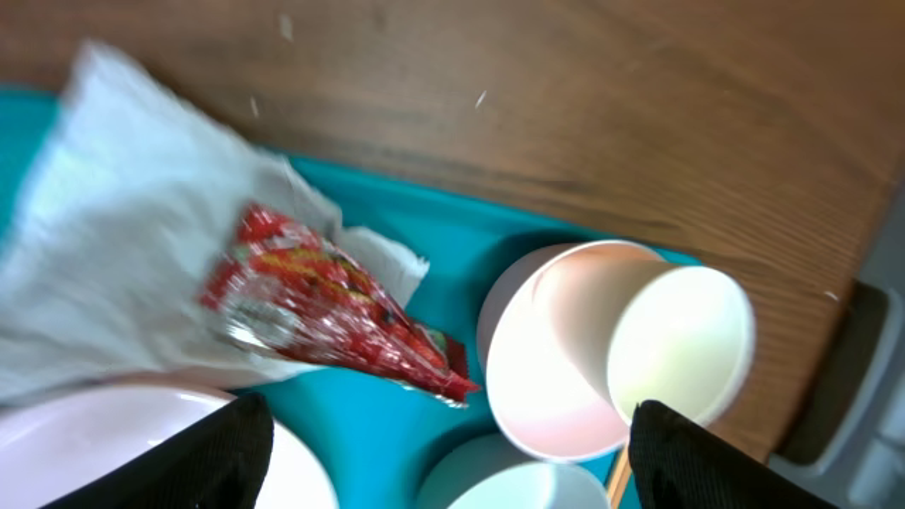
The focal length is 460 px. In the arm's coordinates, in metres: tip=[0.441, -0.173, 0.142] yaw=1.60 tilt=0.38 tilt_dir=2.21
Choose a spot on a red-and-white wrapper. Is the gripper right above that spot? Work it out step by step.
Red-and-white wrapper: pixel (333, 303)
Where the gripper would land: (366, 267)
Error right in the picture ≈ -0.016 m
Error up in the picture ≈ -0.013 m
Picture right, in the arm's axes = (cos(yaw), sin(yaw)) = (cos(1.60), sin(1.60)) = (-0.029, 1.000)
Picture up, in the arm's axes = (-sin(yaw), cos(yaw)) = (-1.000, -0.029)
Move = error right × picture right + error up × picture up = -0.016 × (-0.029, 1.000) + (-0.013) × (-1.000, -0.029) = (0.013, -0.016) m
New position = tip + move = (0.441, -0.173) + (0.013, -0.016) = (0.454, -0.189) m
Distance to move = √(0.013² + (-0.016)²) = 0.021 m
Lined up (within 0.02 m)? 0.021 ≥ 0.02, so no
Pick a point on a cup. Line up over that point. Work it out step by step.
Cup: pixel (682, 347)
Where the gripper would land: (366, 267)
Error right in the picture ≈ 0.122 m
Error up in the picture ≈ -0.027 m
Picture right, in the arm's axes = (cos(yaw), sin(yaw)) = (cos(1.60), sin(1.60)) = (-0.029, 1.000)
Picture up, in the arm's axes = (-sin(yaw), cos(yaw)) = (-1.000, -0.029)
Move = error right × picture right + error up × picture up = 0.122 × (-0.029, 1.000) + (-0.027) × (-1.000, -0.029) = (0.023, 0.123) m
New position = tip + move = (0.441, -0.173) + (0.023, 0.123) = (0.464, -0.050) m
Distance to move = √(0.023² + 0.123²) = 0.125 m
Lined up already (within 0.02 m)? 0.125 ≥ 0.02, so no
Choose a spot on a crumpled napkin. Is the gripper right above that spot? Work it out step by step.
Crumpled napkin: pixel (127, 226)
Where the gripper would land: (366, 267)
Error right in the picture ≈ -0.096 m
Error up in the picture ≈ 0.020 m
Picture right, in the arm's axes = (cos(yaw), sin(yaw)) = (cos(1.60), sin(1.60)) = (-0.029, 1.000)
Picture up, in the arm's axes = (-sin(yaw), cos(yaw)) = (-1.000, -0.029)
Move = error right × picture right + error up × picture up = -0.096 × (-0.029, 1.000) + 0.020 × (-1.000, -0.029) = (-0.017, -0.097) m
New position = tip + move = (0.441, -0.173) + (-0.017, -0.097) = (0.424, -0.270) m
Distance to move = √((-0.017)² + (-0.097)²) = 0.098 m
Lined up (within 0.02 m)? 0.098 ≥ 0.02, so no
